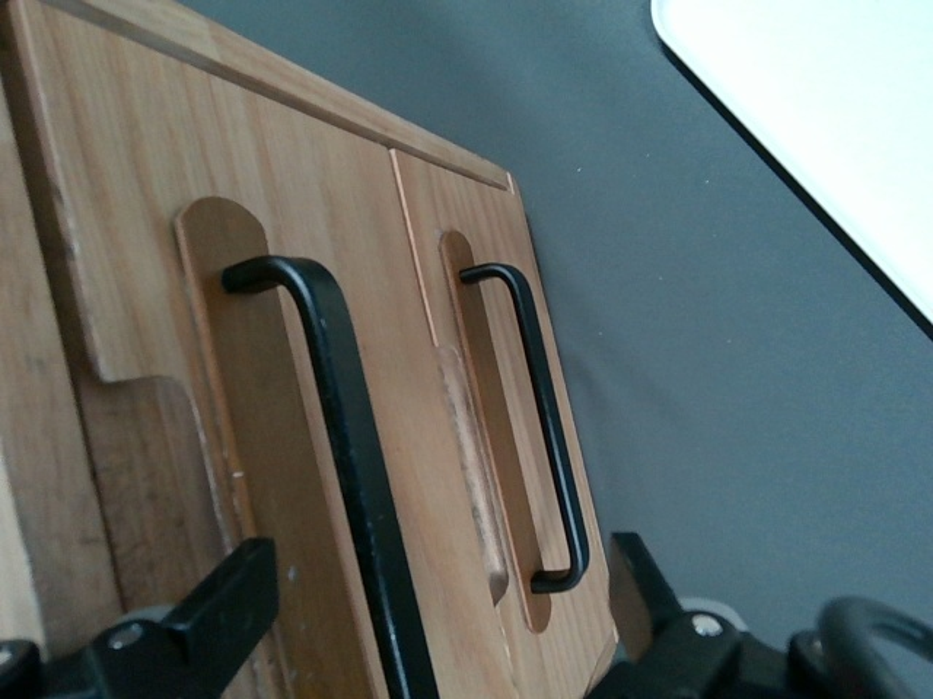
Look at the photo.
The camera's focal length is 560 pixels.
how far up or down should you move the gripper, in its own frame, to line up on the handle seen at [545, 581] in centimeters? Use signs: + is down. 7.7
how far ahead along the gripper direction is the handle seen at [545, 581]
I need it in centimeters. 11.5
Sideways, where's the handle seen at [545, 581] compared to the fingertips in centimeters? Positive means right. 4.5
